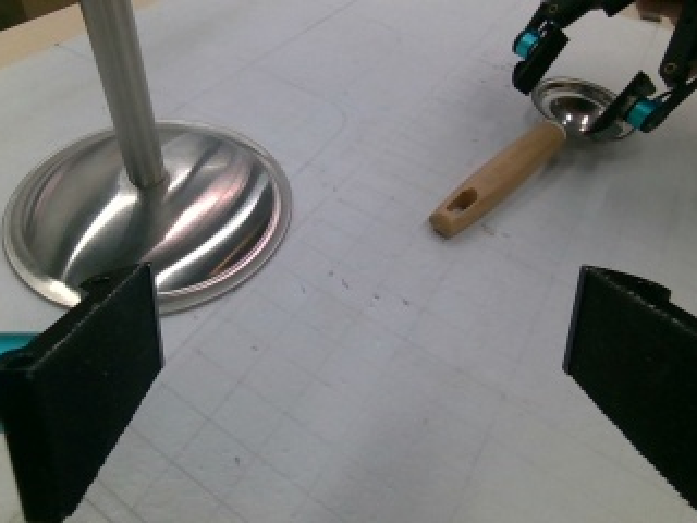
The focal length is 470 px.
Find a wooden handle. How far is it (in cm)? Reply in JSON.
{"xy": [491, 184], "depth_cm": 26.4}
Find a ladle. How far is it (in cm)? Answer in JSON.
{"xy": [571, 101], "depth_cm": 33.9}
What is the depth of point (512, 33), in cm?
43.1
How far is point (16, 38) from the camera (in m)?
0.367
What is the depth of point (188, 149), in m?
0.279
